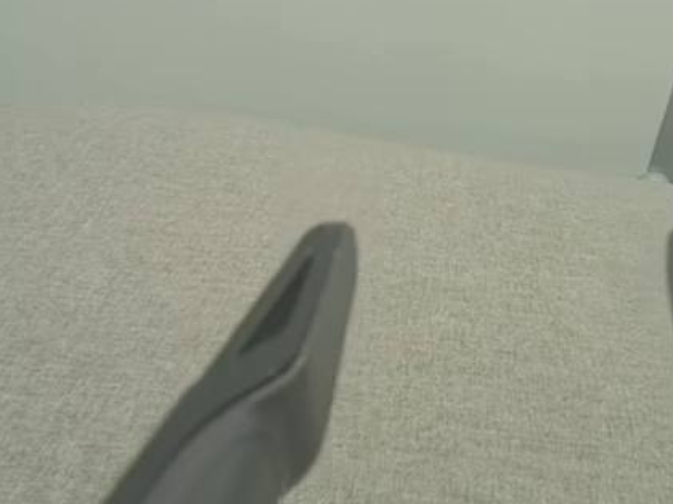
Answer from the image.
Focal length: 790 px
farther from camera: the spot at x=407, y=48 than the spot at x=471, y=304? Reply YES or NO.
YES
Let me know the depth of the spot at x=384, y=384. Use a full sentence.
Seen from the camera, the spot at x=384, y=384 lies at a depth of 0.281 m.
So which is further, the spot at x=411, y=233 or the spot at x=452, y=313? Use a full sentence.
Of the pair the spot at x=411, y=233 and the spot at x=452, y=313, the one farther out is the spot at x=411, y=233.
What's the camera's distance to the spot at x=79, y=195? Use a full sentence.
The z-distance from the camera to the spot at x=79, y=195 is 0.383 m.
